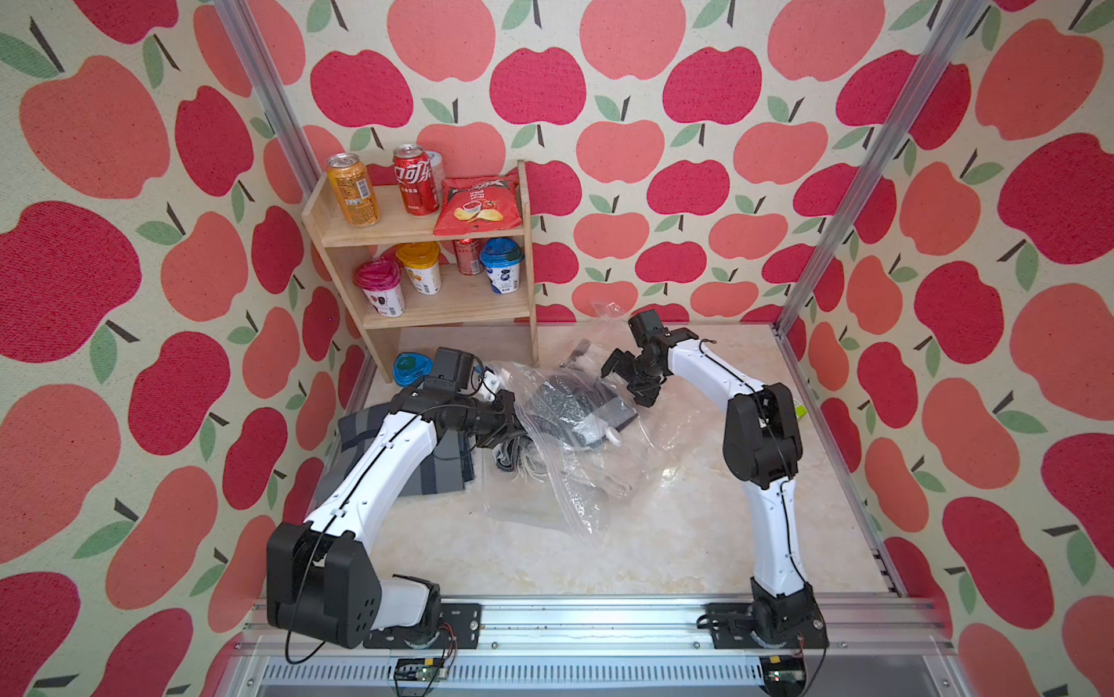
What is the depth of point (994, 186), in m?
0.655
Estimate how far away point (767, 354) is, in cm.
116.6
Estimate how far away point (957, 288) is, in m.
0.718
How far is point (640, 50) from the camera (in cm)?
78.2
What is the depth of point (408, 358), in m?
1.027
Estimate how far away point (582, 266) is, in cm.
112.2
